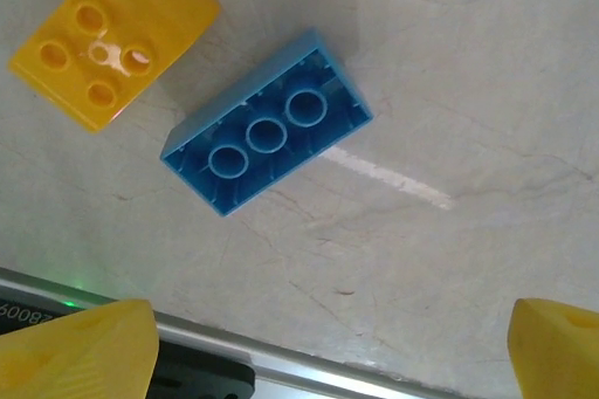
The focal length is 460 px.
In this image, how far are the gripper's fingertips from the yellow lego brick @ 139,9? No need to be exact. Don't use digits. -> ten centimetres
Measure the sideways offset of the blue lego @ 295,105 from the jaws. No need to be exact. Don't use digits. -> left one centimetre
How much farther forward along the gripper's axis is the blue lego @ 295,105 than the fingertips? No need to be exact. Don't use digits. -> seven centimetres
